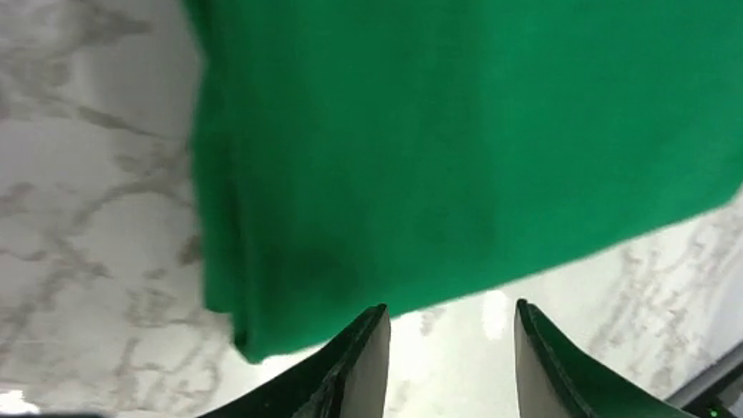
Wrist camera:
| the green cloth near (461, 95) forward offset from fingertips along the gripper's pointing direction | 0.045 meters |
